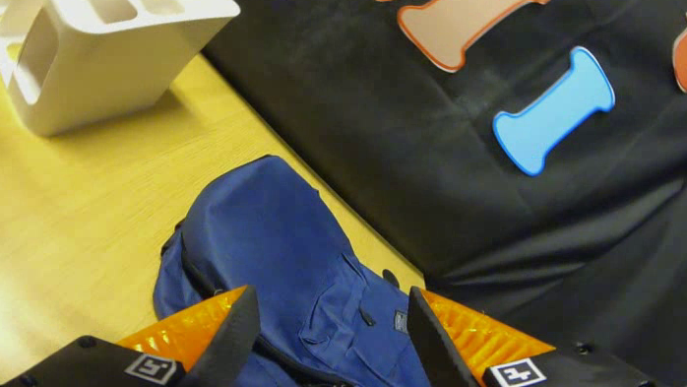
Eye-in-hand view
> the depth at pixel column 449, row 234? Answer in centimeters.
65 centimeters
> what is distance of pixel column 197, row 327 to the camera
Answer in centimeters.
10 centimeters
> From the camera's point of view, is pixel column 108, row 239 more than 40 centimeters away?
No
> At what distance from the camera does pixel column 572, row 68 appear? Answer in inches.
17 inches
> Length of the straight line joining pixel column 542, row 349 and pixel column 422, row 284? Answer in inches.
26 inches
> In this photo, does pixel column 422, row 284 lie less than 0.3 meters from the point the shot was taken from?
No
